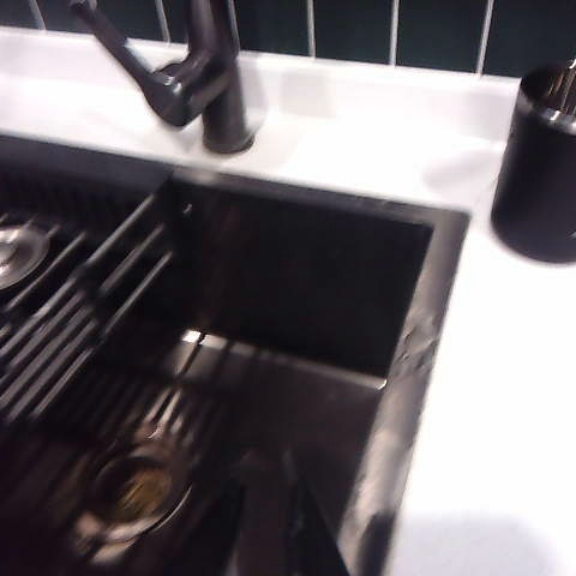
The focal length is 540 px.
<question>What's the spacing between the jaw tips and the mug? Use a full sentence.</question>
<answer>Measured at the fingertips, my distance to the mug is 300 millimetres.</answer>
